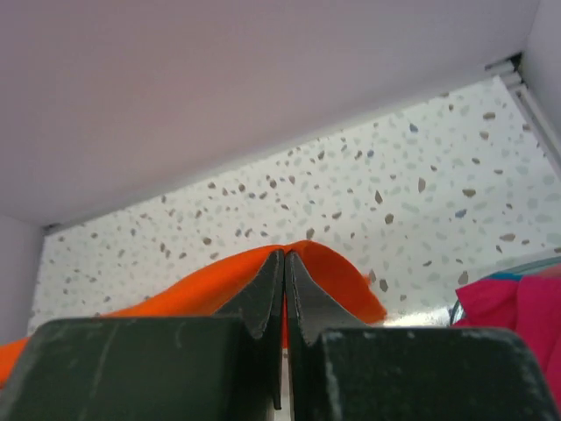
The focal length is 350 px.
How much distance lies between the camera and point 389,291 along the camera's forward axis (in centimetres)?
53.9

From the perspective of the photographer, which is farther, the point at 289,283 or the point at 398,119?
the point at 398,119

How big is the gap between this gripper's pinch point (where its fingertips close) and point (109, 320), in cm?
11.7

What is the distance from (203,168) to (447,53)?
0.53 meters

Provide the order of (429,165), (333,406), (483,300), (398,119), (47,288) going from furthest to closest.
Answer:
(47,288), (398,119), (429,165), (483,300), (333,406)

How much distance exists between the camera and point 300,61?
57.3 centimetres

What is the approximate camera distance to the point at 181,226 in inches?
29.21

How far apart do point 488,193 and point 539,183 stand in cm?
7.1

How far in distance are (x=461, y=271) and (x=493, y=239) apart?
0.221 feet

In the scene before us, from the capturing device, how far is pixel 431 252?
53.8 cm

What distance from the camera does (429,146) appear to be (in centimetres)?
60.5

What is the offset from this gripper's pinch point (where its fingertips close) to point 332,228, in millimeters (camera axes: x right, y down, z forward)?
(81, 4, 464)

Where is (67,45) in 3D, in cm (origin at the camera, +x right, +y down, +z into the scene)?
(-31.8, -24.6, 49.1)

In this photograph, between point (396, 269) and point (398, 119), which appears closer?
point (396, 269)

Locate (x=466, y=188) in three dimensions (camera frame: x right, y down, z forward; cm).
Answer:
(29.0, -4.5, 55.5)

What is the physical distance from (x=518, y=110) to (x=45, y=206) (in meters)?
1.03

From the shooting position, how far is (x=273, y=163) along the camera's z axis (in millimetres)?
716

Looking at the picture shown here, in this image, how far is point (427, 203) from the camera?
570 millimetres

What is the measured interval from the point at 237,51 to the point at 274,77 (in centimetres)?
8.1

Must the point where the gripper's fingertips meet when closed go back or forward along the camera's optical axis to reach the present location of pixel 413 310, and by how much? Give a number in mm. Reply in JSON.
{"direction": "forward", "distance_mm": 366}

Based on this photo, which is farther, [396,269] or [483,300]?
[396,269]

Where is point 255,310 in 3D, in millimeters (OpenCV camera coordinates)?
(-8, 22, 82)

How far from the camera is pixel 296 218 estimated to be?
0.65 m

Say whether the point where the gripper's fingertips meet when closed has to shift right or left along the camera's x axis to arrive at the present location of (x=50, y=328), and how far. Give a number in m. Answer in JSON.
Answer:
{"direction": "left", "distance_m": 0.022}

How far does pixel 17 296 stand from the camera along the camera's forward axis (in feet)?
2.70

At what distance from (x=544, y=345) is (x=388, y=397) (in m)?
0.44

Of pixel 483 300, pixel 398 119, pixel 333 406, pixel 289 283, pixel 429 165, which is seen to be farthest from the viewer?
pixel 398 119
